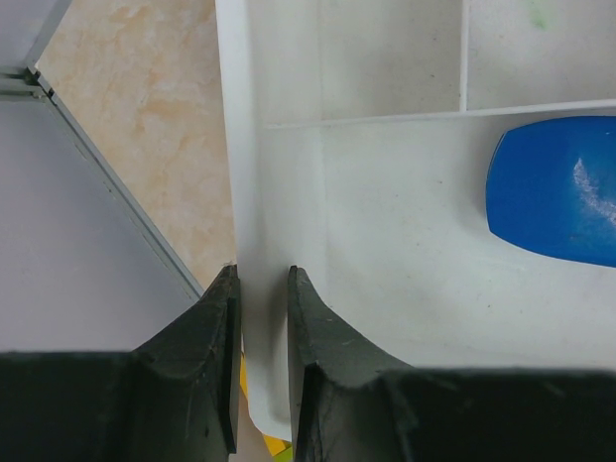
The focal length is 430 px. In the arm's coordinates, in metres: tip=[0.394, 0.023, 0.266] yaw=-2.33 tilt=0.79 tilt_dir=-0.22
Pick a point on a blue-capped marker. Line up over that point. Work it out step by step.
Blue-capped marker: at (581, 178)
Where the gripper would land: (305, 252)
Error right in the image ~ 0.090 m
Error up in the image ~ 0.039 m
Image right, in the arm's axes = (cos(yaw), sin(yaw)) = (cos(-2.33), sin(-2.33)) = (-0.688, -0.725)
Image up, in the arm's axes = (-sin(yaw), cos(yaw)) = (0.725, -0.688)
Move = error right * image right + error up * image up = 0.090 * (-0.688, -0.725) + 0.039 * (0.725, -0.688) = (-0.034, -0.092) m
New position = tip + move = (0.394, 0.023) + (-0.034, -0.092) = (0.360, -0.069) m
Length of the move = sqrt((-0.034)**2 + (-0.092)**2) = 0.098 m
Lined up before the move (within 0.02 m)? 0.098 >= 0.02, so no
